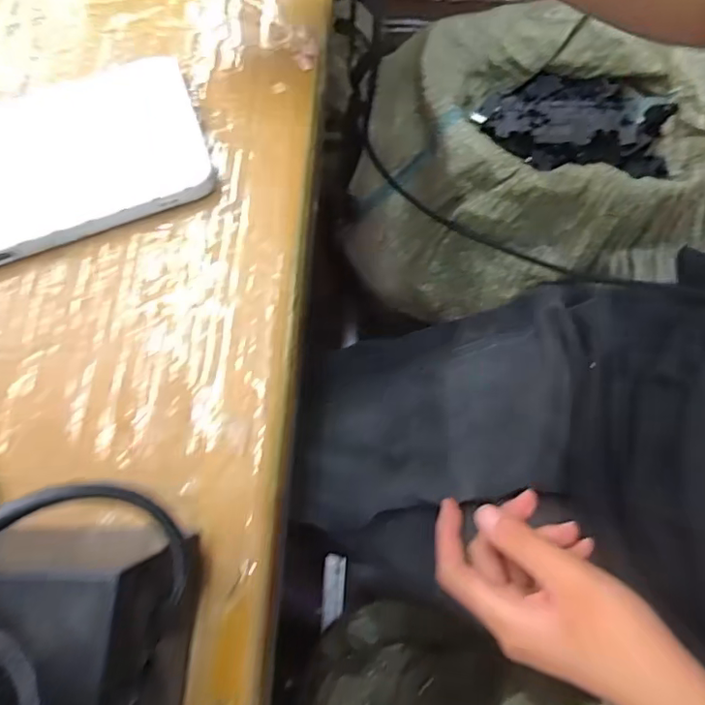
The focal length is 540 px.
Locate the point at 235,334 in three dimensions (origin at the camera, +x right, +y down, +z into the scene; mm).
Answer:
(-49, -8, 227)

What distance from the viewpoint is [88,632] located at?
0.152m

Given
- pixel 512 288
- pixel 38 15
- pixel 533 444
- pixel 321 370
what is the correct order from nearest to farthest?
pixel 38 15
pixel 533 444
pixel 321 370
pixel 512 288

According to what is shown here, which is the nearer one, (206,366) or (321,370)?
(206,366)

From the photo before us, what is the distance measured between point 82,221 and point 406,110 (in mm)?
436

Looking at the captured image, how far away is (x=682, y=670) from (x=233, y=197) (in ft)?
0.927

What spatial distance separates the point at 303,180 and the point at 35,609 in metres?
0.193

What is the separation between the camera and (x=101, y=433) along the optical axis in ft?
0.697

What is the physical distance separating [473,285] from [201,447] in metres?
0.396

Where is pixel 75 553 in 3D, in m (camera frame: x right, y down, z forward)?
(-0.084, 0.061, 0.168)

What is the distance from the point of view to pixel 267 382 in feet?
0.730

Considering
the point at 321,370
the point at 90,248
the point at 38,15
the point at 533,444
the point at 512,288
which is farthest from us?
the point at 512,288

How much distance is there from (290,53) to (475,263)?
31.3 cm

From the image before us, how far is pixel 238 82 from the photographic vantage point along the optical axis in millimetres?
262

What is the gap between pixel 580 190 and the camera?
1.458ft

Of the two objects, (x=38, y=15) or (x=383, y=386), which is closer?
(x=38, y=15)

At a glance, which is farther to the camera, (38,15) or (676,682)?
(38,15)

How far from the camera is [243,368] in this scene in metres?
0.223

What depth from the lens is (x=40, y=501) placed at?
6.28 inches

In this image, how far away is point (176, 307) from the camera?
0.230 m

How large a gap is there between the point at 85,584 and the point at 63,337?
0.114 meters

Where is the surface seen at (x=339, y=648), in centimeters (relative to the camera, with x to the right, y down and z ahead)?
(-1.5, 34.8, 65.9)

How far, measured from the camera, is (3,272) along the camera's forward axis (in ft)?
0.772
